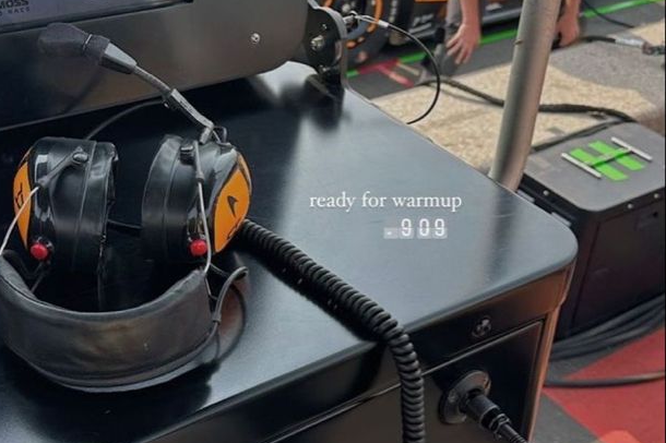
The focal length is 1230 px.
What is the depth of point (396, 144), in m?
1.260
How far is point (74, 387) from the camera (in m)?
0.939
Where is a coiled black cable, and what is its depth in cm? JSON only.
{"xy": [408, 384], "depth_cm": 101.6}
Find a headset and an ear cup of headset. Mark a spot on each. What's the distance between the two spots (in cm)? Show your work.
Headset: pixel (187, 303), depth ≈ 94.1 cm
Ear cup of headset: pixel (67, 202), depth ≈ 98.4 cm
Gap in the image plane ≈ 12.6 cm
Depth gap = 98.4 - 94.1 = 4.3 cm
Total distance = √(gap in the image plane² + depth gap²) = √(12.6² + 4.3²) = 13.3 cm
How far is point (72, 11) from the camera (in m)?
1.173
